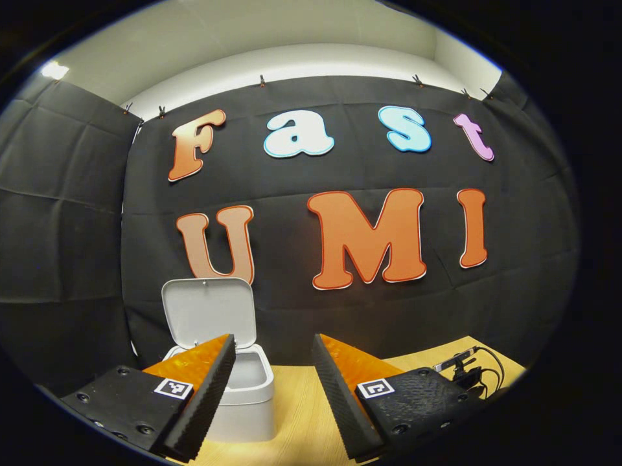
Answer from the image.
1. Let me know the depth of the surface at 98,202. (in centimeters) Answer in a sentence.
In this image, the depth of the surface at 98,202 is roughly 49.7 cm.
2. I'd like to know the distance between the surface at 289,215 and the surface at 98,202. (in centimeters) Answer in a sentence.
In the real scene, the surface at 289,215 and the surface at 98,202 are separated by 79.9 cm, point to point.
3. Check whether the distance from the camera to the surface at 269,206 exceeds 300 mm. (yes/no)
yes
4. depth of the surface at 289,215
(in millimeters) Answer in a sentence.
The surface at 289,215 sits 650 mm from the camera.
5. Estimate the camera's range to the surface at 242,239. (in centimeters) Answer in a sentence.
The surface at 242,239 appears at a camera distance of 64.2 cm.
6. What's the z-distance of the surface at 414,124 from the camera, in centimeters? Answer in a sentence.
From the lens, the surface at 414,124 is about 63.7 cm away.
